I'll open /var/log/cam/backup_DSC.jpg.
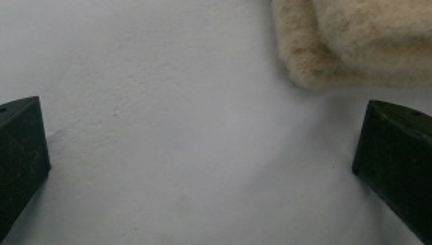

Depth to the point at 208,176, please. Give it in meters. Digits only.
0.097
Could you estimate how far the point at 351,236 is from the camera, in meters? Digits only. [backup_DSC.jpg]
0.096
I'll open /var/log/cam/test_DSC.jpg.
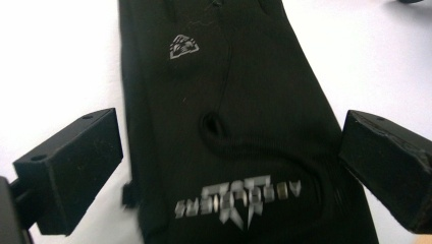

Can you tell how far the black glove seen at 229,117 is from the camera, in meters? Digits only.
0.092
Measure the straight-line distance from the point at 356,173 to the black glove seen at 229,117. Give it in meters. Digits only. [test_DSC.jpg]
0.048
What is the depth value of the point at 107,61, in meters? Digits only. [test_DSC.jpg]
0.143
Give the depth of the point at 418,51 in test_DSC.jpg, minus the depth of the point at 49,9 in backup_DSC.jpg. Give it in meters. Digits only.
0.045
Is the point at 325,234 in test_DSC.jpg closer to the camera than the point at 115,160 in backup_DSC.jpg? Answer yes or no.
Yes
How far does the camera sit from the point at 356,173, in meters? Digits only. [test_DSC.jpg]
0.069
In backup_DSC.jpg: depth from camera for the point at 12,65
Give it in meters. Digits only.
0.103
